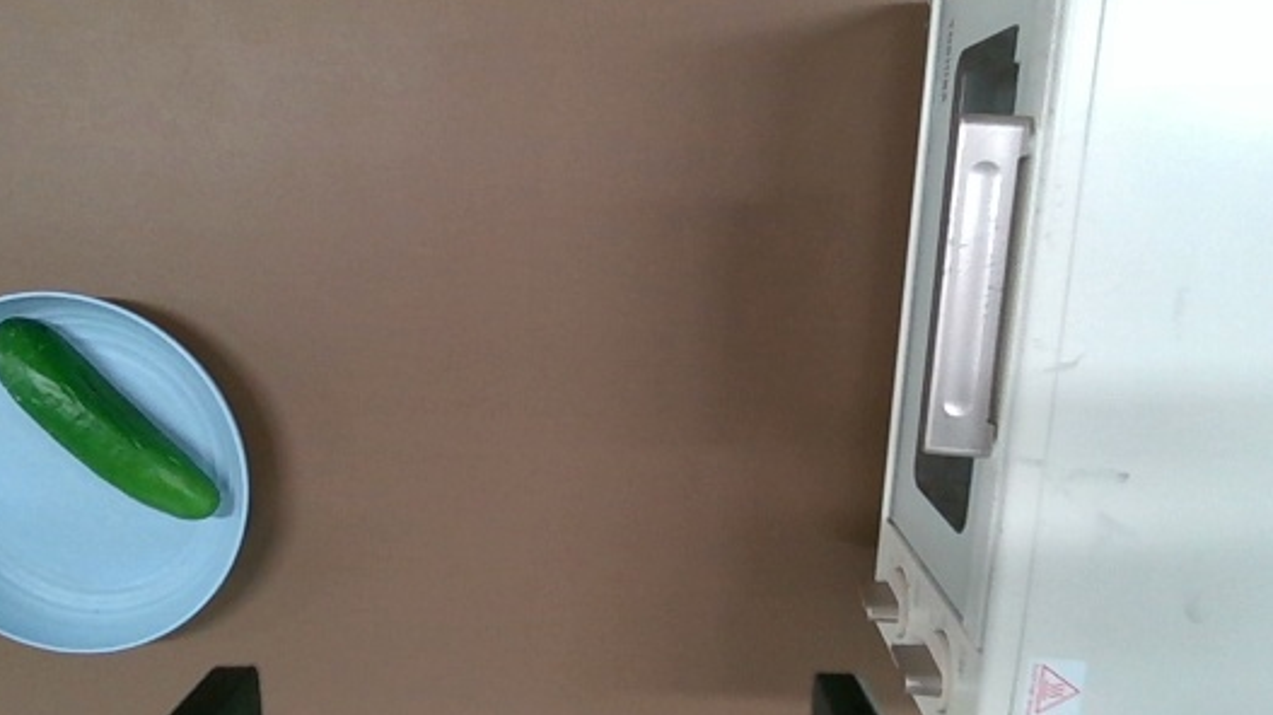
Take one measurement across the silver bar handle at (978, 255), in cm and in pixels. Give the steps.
Physical span ~ 13.3 cm
Endpoints: (954, 454), (995, 116)
Apparent span = sqrt((995 - 954)**2 + (454 - 116)**2) = 340 px
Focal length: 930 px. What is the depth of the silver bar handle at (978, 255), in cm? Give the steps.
Depth = focal length * physical span / apparent span = 930 * 13.3 / 340 = 36.4 cm
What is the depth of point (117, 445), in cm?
54.0
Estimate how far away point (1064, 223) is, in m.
0.342
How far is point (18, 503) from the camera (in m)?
0.581
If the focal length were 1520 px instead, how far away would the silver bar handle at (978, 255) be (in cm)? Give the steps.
Depth = focal length * physical span / apparent span = 1520 * 13.3 / 340 = 59.5 cm
